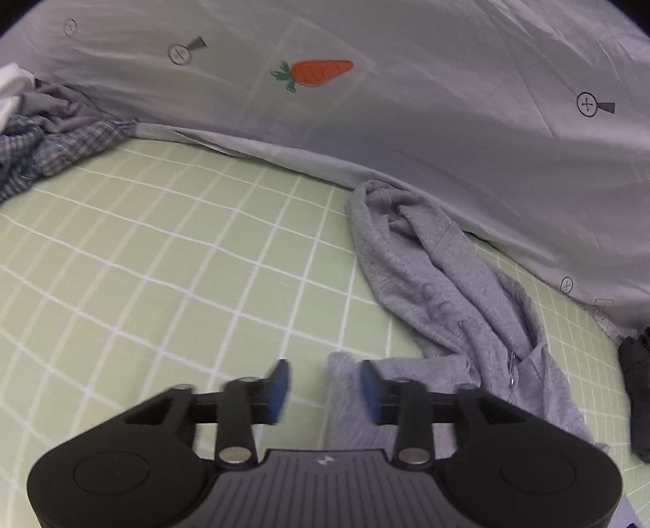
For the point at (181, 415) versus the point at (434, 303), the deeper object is the point at (434, 303).
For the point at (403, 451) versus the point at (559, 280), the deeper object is the point at (559, 280).
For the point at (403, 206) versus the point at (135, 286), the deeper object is the point at (403, 206).
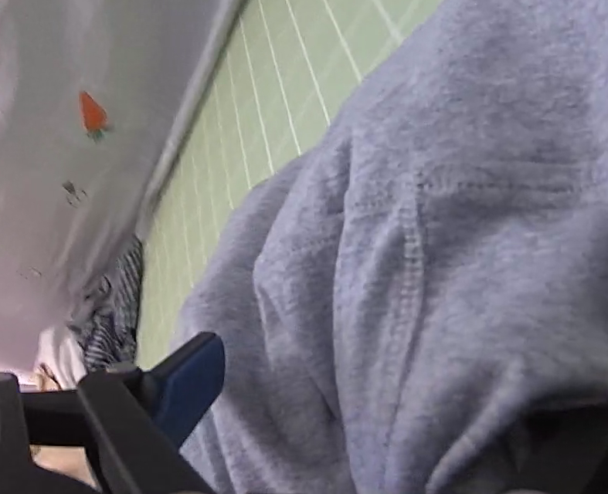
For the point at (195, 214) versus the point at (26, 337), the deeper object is the point at (26, 337).
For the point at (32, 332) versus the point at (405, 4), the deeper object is the point at (32, 332).
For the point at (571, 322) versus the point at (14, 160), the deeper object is the point at (14, 160).
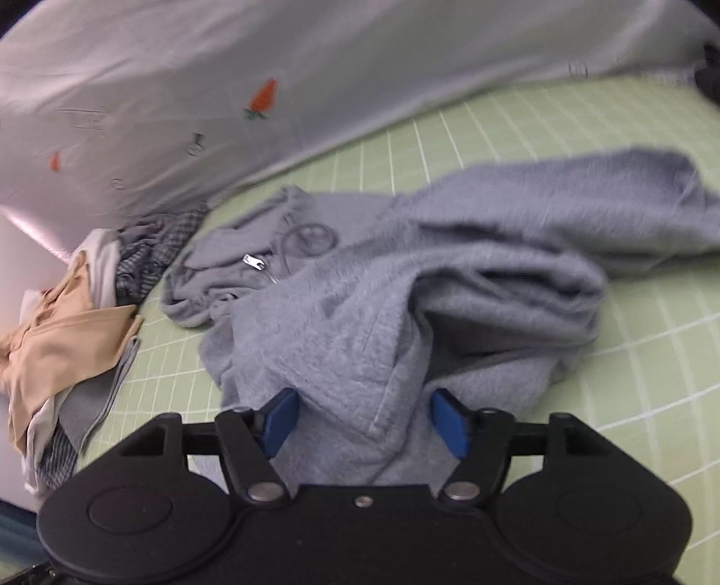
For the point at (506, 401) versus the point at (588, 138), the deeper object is the point at (588, 138).
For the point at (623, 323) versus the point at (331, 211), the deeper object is the point at (331, 211).
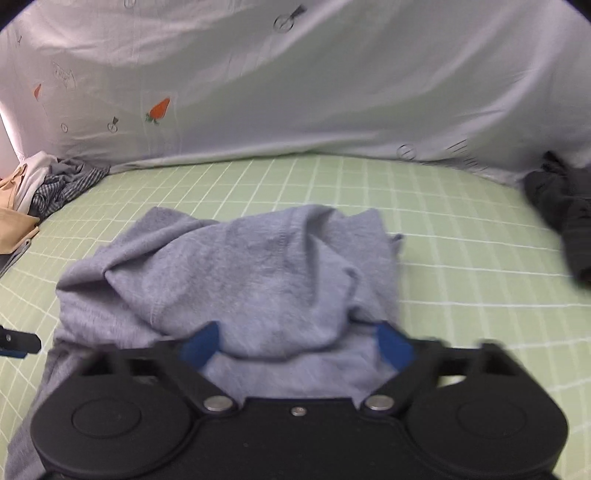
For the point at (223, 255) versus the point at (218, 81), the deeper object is the point at (218, 81).
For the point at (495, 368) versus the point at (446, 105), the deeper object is the point at (446, 105).
